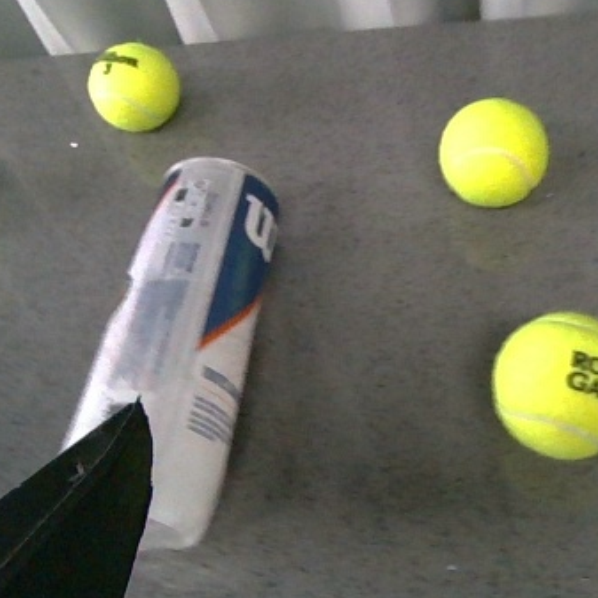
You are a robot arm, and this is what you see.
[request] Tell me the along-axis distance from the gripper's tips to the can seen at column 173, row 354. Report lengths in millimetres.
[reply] 199 millimetres.
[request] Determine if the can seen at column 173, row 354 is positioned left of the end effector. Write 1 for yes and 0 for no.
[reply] 1
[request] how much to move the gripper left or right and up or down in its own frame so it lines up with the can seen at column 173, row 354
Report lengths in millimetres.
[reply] Left 107 millimetres / down 137 millimetres.
